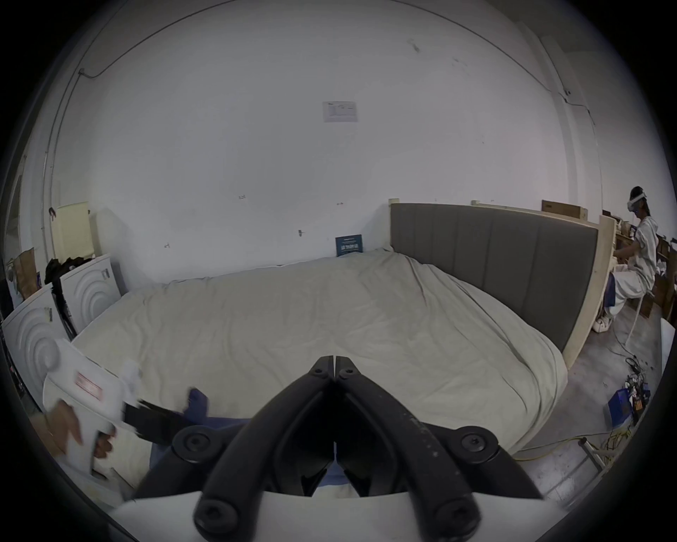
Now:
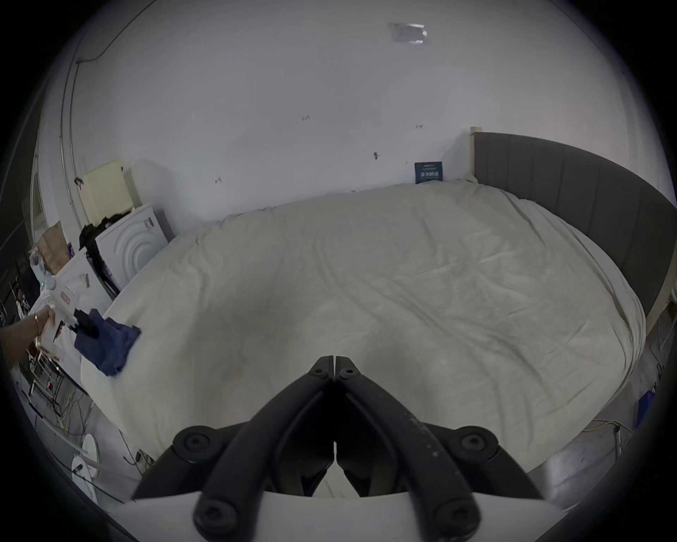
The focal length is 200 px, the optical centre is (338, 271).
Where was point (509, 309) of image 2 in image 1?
hidden
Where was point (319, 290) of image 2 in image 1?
[219, 356]
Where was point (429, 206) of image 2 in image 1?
[331, 282]
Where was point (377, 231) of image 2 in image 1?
[276, 309]
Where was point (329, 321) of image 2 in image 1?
[219, 379]
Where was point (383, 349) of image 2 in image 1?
[247, 400]
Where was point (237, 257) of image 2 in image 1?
[171, 323]
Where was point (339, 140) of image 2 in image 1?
[268, 219]
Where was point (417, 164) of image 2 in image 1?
[338, 238]
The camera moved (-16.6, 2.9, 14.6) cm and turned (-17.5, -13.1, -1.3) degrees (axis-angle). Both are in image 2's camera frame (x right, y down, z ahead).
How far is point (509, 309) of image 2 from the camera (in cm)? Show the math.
Match in image 1: hidden, so can't triangulate
Estimated depth ≈ 25.8 cm
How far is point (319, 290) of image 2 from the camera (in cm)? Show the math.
Match in image 1: (219, 356)
Lens distortion: too large to triangulate
Estimated depth ≈ 39.6 cm
